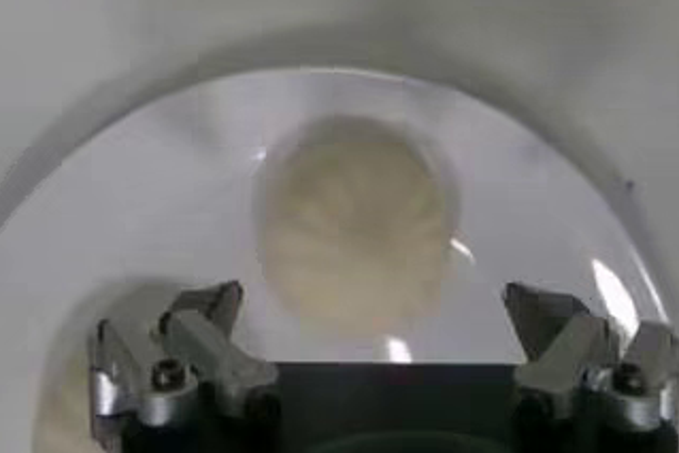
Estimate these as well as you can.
the baozi range from camera - 31 centimetres.
required jaw opening for the baozi - 9 centimetres.
Euclidean distance the baozi near (356, 226) to the plate near (143, 198) - 9 centimetres.
